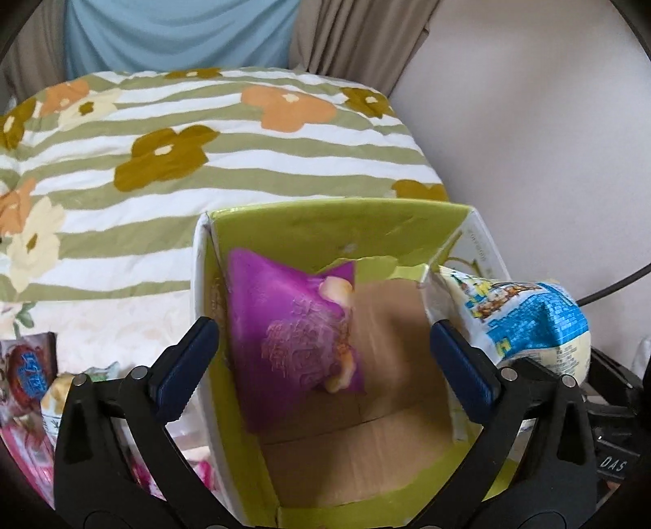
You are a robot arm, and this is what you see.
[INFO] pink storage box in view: no
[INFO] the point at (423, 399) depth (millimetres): 246
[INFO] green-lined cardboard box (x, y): (326, 228)
